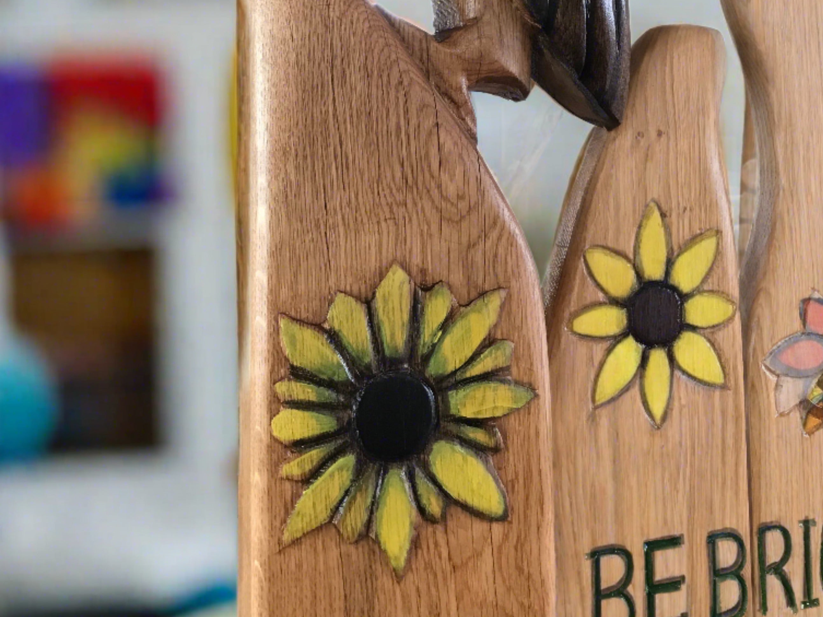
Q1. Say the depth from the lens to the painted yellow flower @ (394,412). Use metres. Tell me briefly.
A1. About 0.758 metres.

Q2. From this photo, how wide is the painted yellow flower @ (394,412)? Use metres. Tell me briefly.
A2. Somewhere near 0.125 metres.

